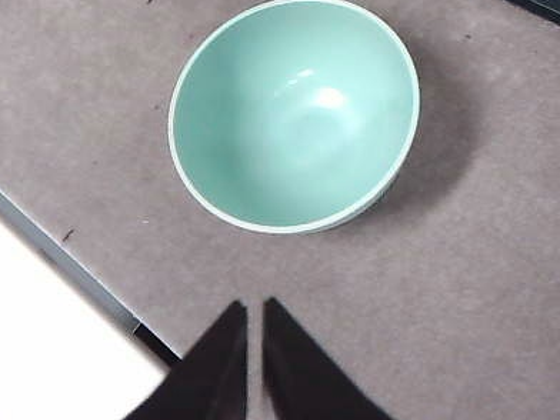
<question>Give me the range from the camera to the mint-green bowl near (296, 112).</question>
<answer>Roughly 35.6 centimeters.</answer>
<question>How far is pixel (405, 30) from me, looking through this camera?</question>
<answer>Maybe 35.7 centimeters.</answer>
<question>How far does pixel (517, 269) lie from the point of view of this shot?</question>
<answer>I'd say 30.9 centimeters.</answer>
